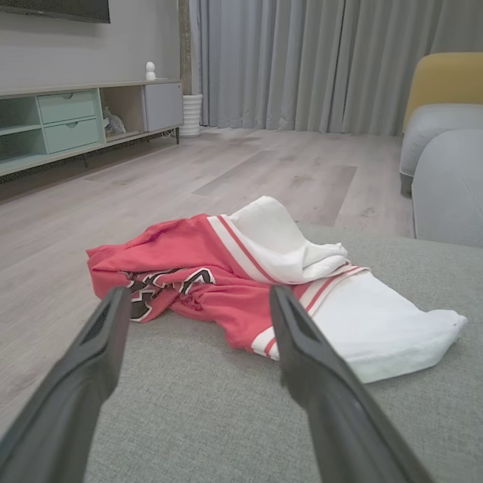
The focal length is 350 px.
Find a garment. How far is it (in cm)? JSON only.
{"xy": [203, 262], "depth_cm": 29.4}
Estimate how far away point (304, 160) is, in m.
2.408
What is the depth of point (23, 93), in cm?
165.4
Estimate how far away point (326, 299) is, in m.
0.294
